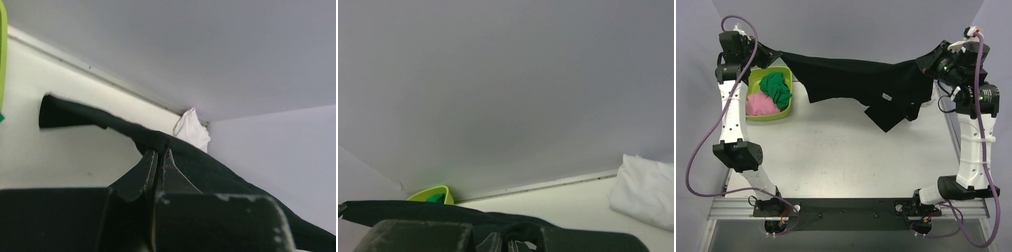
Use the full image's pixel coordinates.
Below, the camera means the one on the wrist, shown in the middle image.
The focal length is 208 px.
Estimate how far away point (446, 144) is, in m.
0.667
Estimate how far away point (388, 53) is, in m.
0.472
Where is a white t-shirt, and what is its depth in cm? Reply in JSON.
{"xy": [647, 192], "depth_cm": 49.1}
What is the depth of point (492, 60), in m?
0.446
